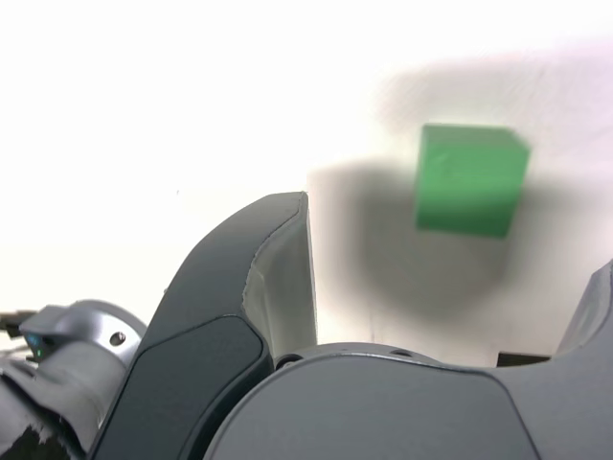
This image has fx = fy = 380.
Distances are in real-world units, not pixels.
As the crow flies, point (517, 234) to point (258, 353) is 0.182 m.
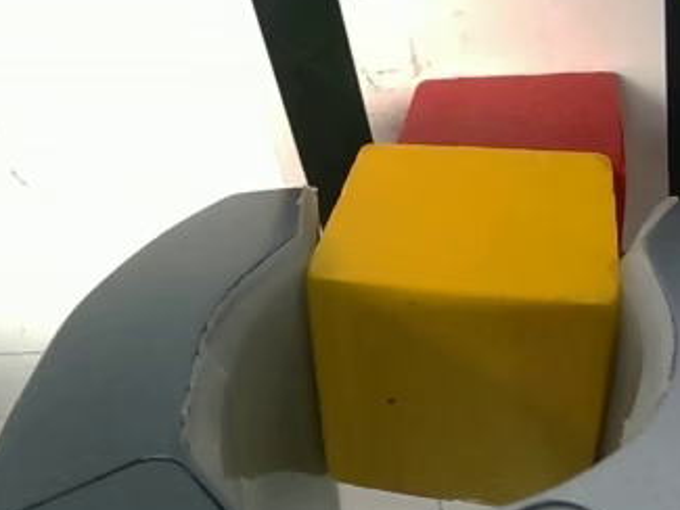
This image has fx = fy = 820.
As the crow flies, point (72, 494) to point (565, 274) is 0.063 m.
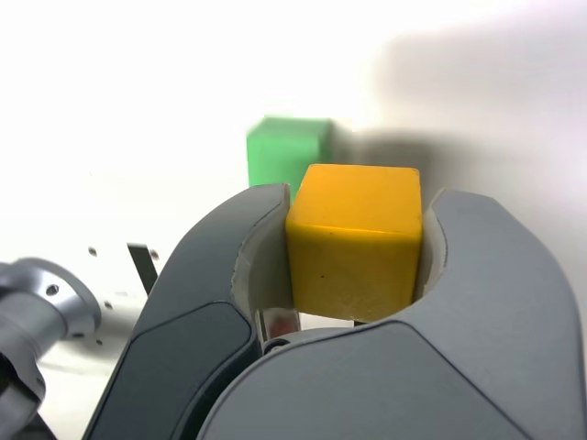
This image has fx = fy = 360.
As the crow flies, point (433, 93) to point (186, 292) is 0.172 m.
